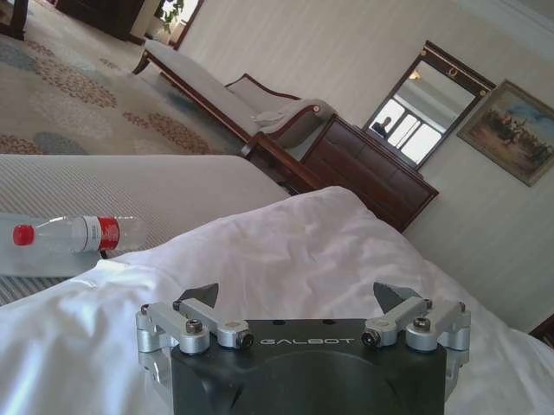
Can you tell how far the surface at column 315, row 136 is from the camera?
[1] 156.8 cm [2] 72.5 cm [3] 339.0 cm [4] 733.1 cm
[3]
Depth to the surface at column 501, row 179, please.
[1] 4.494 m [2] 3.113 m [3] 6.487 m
[2]
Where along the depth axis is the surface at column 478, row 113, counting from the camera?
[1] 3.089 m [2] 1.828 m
[1]
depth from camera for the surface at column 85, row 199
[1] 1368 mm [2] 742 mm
[2]
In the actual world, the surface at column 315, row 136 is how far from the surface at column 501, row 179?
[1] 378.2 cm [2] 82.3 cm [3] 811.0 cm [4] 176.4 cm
[4]
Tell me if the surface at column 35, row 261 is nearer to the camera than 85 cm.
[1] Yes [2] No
[1]
